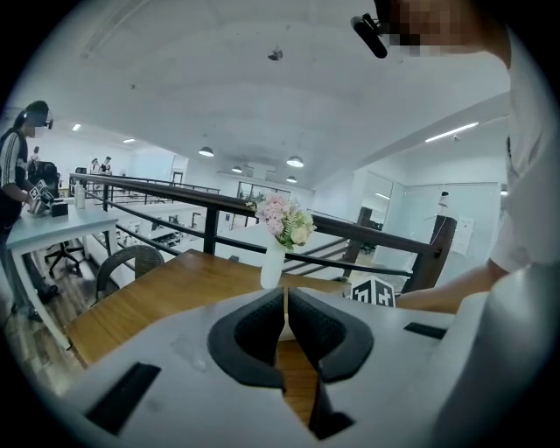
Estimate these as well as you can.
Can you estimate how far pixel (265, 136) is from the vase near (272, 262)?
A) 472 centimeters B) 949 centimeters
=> A)
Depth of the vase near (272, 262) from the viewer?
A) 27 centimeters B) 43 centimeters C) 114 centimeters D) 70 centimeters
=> B)
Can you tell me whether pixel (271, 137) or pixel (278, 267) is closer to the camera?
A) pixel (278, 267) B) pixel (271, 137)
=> A)
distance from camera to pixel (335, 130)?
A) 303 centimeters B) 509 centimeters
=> A)
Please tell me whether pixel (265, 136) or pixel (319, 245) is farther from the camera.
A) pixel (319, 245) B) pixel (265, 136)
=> B)
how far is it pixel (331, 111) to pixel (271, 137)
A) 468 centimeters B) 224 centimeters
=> B)
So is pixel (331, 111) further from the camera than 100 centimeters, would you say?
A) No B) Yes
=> B)
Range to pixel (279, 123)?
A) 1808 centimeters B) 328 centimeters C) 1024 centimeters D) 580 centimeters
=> B)
